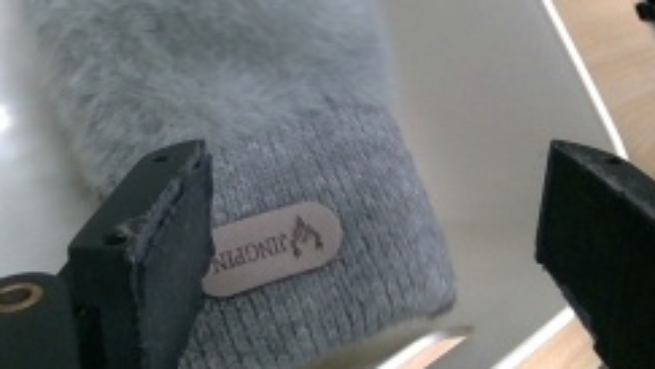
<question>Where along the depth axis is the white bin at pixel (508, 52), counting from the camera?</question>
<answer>Its depth is about 191mm.</answer>
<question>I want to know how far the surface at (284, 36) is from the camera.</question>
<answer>About 171mm.</answer>
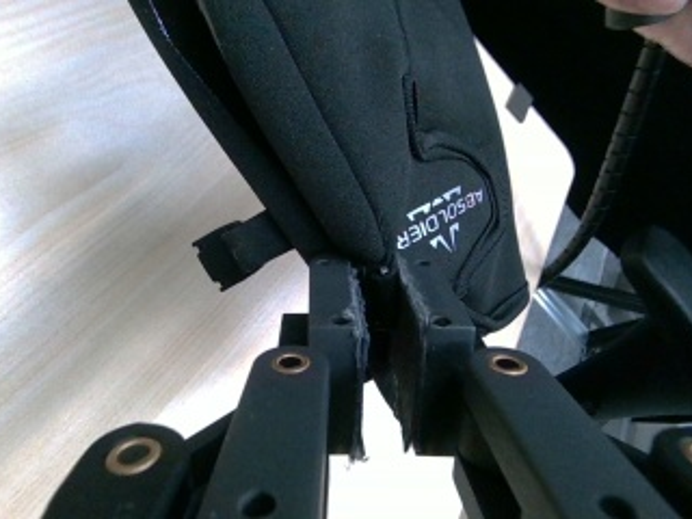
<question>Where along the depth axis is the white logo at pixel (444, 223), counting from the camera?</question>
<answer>Its depth is about 150mm.</answer>
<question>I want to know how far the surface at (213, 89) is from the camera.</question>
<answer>About 87mm.</answer>
